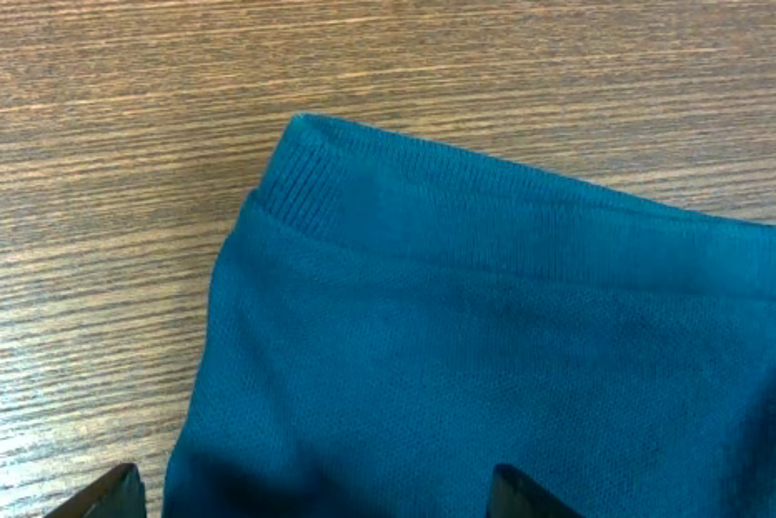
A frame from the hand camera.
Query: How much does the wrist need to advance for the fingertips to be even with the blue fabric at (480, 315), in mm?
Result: 40 millimetres
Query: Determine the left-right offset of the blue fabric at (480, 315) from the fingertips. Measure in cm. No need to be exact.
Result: right: 4 centimetres
